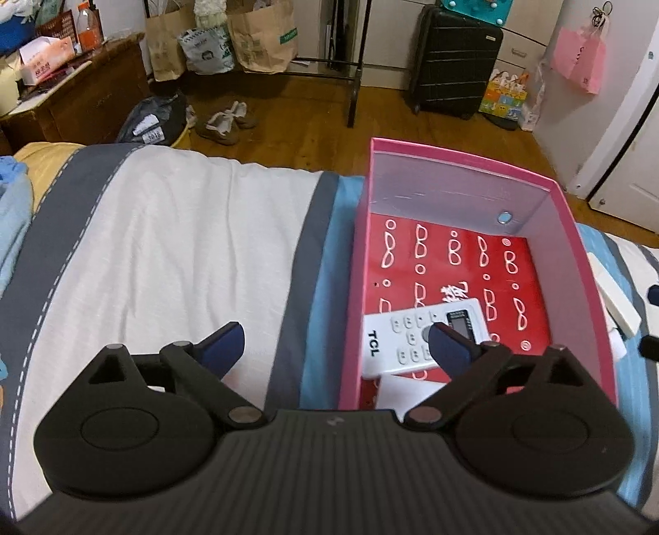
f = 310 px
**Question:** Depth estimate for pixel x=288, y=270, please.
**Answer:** Roughly 303 millimetres.

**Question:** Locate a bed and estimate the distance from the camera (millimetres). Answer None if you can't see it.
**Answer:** x=164, y=255, 296 millimetres

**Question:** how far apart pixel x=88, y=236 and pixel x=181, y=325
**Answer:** Around 192 millimetres.

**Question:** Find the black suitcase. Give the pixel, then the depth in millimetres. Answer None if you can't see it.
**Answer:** x=453, y=61, 1070 millimetres

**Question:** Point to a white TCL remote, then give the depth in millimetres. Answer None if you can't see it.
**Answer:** x=416, y=341, 245 millimetres

